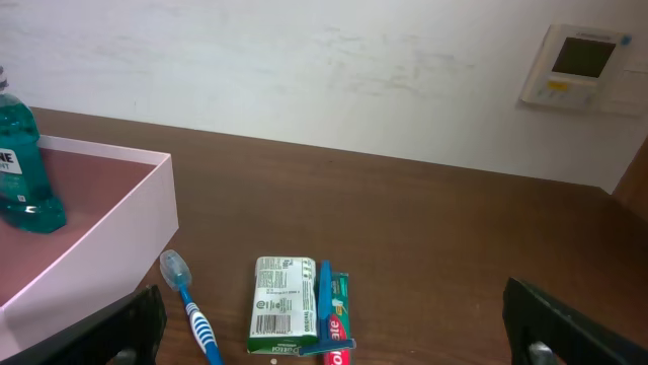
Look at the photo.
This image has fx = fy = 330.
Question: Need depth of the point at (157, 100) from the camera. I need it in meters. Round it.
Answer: 0.60 meters

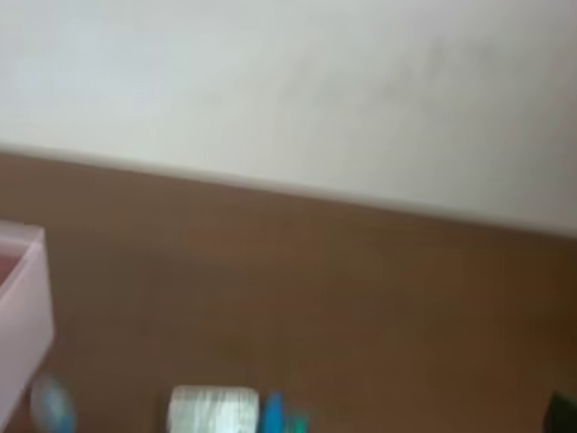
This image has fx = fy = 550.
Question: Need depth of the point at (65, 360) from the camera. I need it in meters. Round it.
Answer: 0.38 meters

